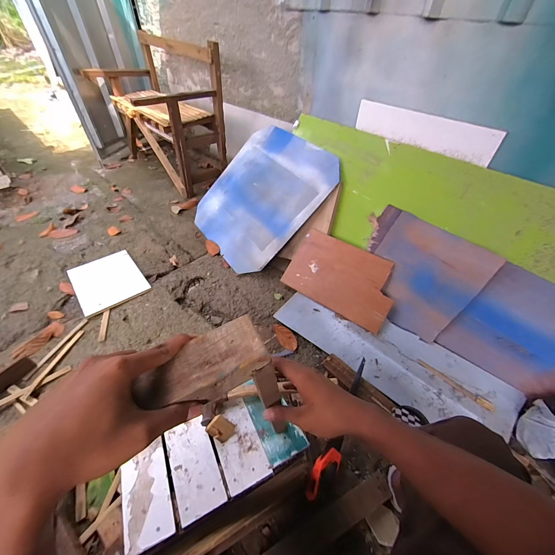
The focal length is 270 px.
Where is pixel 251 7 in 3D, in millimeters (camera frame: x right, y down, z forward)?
(-144, -1519, 1505)

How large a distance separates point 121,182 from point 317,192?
5.797 feet

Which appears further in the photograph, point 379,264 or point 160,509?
point 379,264

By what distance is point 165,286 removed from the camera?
134.1 centimetres

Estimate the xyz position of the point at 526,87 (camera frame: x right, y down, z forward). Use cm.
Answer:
(88.5, -67.5, 94.8)

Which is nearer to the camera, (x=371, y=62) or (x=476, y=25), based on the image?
(x=476, y=25)

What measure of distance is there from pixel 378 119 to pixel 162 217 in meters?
1.41

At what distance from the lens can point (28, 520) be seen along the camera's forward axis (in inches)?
6.59

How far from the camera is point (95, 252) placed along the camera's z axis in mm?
1542

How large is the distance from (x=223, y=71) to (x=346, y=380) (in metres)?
2.19

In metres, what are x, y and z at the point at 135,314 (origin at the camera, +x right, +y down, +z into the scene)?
(-0.642, 0.165, 1.213)

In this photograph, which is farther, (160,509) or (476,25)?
(476,25)

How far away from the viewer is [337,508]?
2.371 ft

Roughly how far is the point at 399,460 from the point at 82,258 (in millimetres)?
1753

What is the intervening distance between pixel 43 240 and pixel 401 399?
2059 mm

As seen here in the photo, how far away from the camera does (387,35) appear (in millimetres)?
1080

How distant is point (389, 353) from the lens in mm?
1084

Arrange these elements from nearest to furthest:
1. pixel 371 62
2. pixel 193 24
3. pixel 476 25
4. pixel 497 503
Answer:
pixel 497 503 → pixel 476 25 → pixel 371 62 → pixel 193 24

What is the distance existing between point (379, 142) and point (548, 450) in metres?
1.29

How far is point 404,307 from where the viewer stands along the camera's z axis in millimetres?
1149

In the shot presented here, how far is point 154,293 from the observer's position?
4.275 ft

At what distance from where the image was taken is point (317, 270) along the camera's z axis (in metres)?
1.26

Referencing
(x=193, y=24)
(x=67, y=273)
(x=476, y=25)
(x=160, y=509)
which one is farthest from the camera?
(x=193, y=24)
